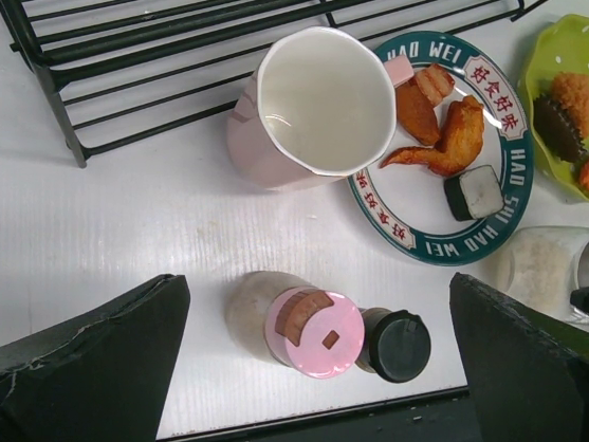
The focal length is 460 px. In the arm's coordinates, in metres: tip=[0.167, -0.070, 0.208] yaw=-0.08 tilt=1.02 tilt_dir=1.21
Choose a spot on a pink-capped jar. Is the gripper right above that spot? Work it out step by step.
Pink-capped jar: at (294, 321)
Going straight down, the gripper lands at: (208, 275)
Error right in the picture ≈ 0.027 m
Error up in the picture ≈ -0.022 m
Picture right, in the arm's axes = (cos(yaw), sin(yaw)) = (cos(-0.08), sin(-0.08)) = (0.997, -0.080)
Picture up, in the arm's axes = (-sin(yaw), cos(yaw)) = (0.080, 0.997)
Move = error right * picture right + error up * picture up = 0.027 * (0.997, -0.080) + (-0.022) * (0.080, 0.997) = (0.025, -0.024) m
Goal = tip + move = (0.167, -0.070) + (0.025, -0.024) = (0.192, -0.094) m
Length of the move = sqrt(0.025^2 + (-0.024)^2) = 0.035 m
Lined up (within 0.02 m)? 0.035 >= 0.02, so no
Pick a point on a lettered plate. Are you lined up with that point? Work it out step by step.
Lettered plate: at (398, 191)
Going straight down, the gripper lands at: (208, 275)
Error right in the picture ≈ 0.154 m
Error up in the picture ≈ 0.070 m
Picture right, in the arm's axes = (cos(yaw), sin(yaw)) = (cos(-0.08), sin(-0.08)) = (0.997, -0.080)
Picture up, in the arm's axes = (-sin(yaw), cos(yaw)) = (0.080, 0.997)
Move = error right * picture right + error up * picture up = 0.154 * (0.997, -0.080) + 0.070 * (0.080, 0.997) = (0.159, 0.057) m
Goal = tip + move = (0.167, -0.070) + (0.159, 0.057) = (0.326, -0.013) m
Length of the move = sqrt(0.159^2 + 0.057^2) = 0.169 m
Lined up (within 0.02 m)? 0.169 >= 0.02, so no
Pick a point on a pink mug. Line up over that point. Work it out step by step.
Pink mug: at (313, 115)
Going straight down, the gripper lands at: (208, 275)
Error right in the picture ≈ 0.059 m
Error up in the picture ≈ 0.110 m
Picture right, in the arm's axes = (cos(yaw), sin(yaw)) = (cos(-0.08), sin(-0.08)) = (0.997, -0.080)
Picture up, in the arm's axes = (-sin(yaw), cos(yaw)) = (0.080, 0.997)
Move = error right * picture right + error up * picture up = 0.059 * (0.997, -0.080) + 0.110 * (0.080, 0.997) = (0.068, 0.105) m
Goal = tip + move = (0.167, -0.070) + (0.068, 0.105) = (0.235, 0.035) m
Length of the move = sqrt(0.068^2 + 0.105^2) = 0.125 m
Lined up before the move (within 0.02 m)? 0.125 >= 0.02, so no
